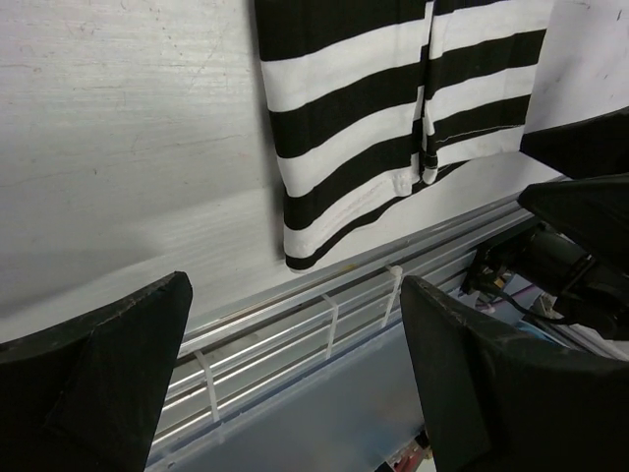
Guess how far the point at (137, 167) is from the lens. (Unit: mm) 136 mm
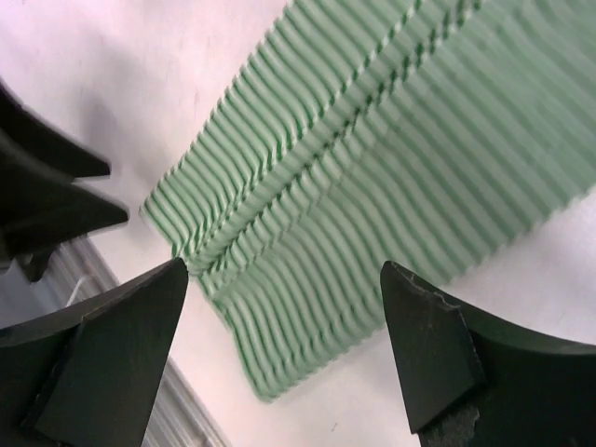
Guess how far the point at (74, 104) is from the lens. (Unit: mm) 382 mm
